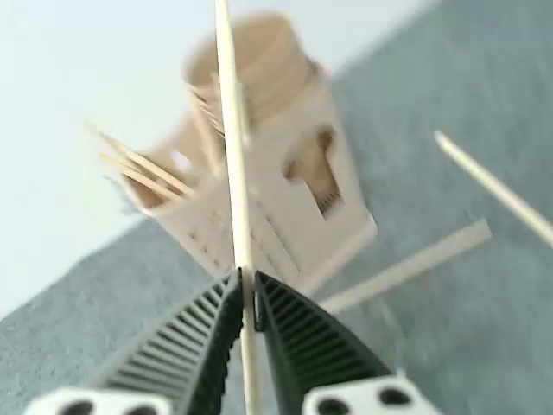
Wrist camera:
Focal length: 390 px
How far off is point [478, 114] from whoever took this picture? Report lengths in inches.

That's 14.0in.

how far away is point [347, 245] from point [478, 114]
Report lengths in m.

roughly 0.170m

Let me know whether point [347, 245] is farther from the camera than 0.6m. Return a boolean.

False

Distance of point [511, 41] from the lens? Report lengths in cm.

Roughly 38.7cm.

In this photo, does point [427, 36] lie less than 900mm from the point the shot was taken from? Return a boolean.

True

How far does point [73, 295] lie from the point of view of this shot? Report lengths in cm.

Its depth is about 47.2cm.

